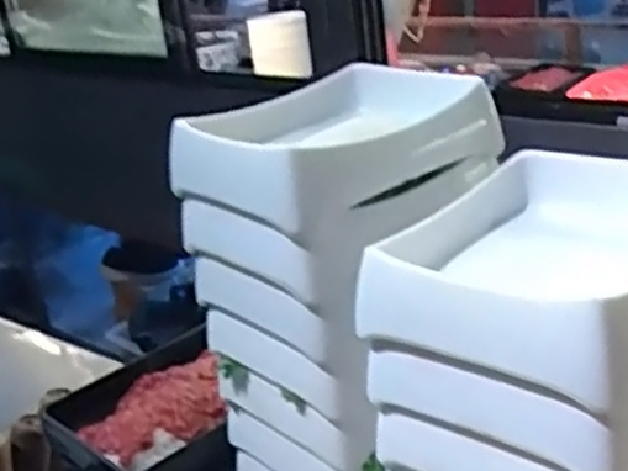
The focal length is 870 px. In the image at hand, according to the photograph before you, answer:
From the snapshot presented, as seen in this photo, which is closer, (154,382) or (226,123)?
(226,123)

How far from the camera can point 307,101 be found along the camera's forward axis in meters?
0.548

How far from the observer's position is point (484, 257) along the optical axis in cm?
44.9

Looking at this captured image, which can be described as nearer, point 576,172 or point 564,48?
point 576,172

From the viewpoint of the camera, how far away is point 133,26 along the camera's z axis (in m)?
1.670

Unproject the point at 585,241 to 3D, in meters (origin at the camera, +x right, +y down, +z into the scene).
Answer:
(0.150, 0.003, 0.477)

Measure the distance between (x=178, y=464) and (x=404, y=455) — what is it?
21.3 cm

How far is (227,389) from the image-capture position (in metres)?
0.535

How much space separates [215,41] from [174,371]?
1.760m

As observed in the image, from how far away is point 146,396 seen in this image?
643mm

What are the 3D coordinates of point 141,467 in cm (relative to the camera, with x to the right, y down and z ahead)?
(-11.2, 15.1, 57.0)

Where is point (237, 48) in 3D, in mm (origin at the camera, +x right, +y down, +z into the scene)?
(-192, -471, 2201)

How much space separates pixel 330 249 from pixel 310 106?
0.149 meters

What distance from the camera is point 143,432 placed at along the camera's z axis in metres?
0.597

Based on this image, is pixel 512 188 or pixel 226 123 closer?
pixel 512 188

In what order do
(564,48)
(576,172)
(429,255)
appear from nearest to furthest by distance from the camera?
(429,255)
(576,172)
(564,48)

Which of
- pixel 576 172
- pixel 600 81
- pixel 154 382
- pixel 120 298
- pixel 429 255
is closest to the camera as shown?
pixel 429 255

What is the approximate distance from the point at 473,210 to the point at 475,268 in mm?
30

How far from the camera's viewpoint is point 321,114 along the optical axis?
55.6 centimetres

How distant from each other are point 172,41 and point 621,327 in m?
1.362

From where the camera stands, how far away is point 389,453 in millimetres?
421

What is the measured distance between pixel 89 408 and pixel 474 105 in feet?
1.201

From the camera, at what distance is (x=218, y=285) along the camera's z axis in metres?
0.535
